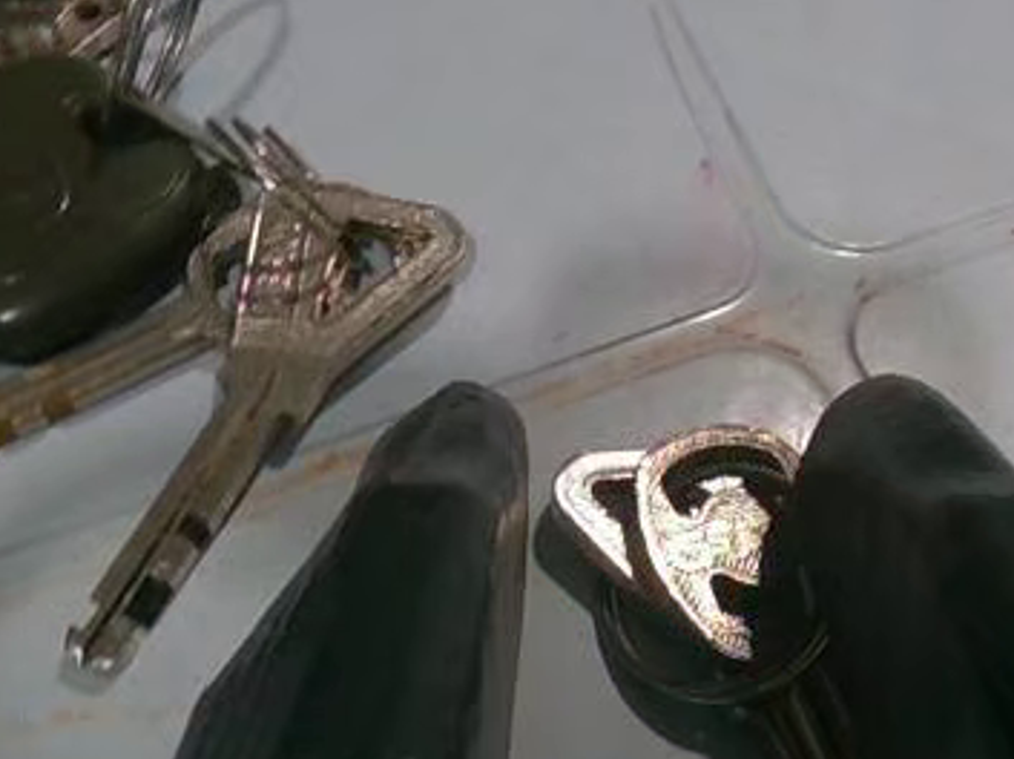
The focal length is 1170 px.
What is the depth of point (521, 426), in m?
0.114
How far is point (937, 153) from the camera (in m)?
0.143
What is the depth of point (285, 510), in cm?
11.2
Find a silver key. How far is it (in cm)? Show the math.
Pixel: (297, 346)
Endpoints: (102, 689), (406, 204)
Size in pixels = √((406 − 102)² + (689 − 204)²) = 572 px
Real size ≈ 5.7 cm
Distance from the camera = focal length × real size / size in pixels = 1170 × 5.7 / 572 = 11.7 cm
